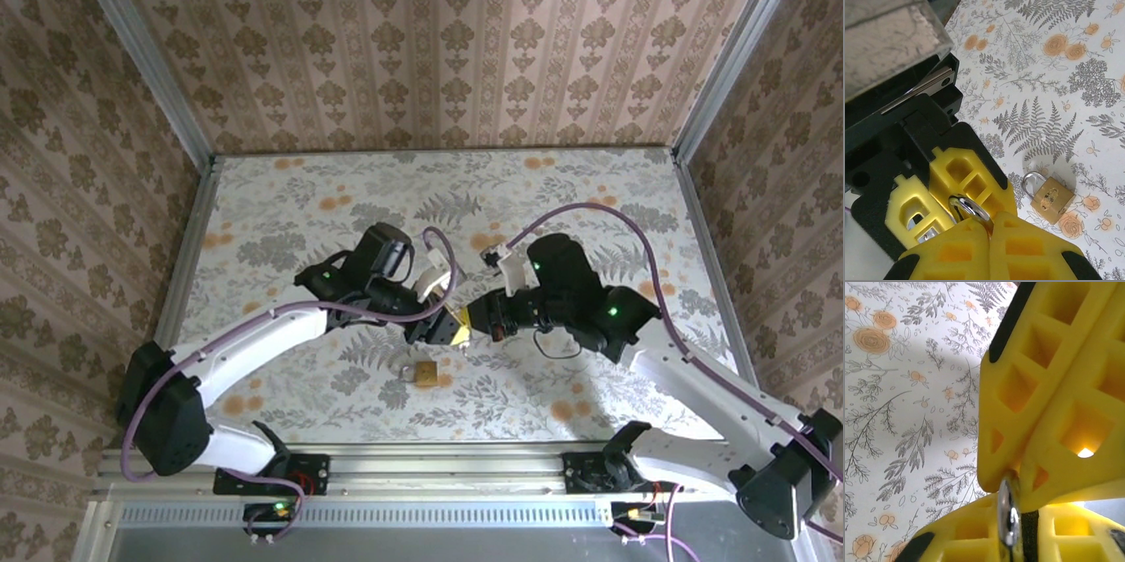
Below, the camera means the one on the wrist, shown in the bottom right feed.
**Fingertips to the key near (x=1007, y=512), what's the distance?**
roughly 3.7 cm

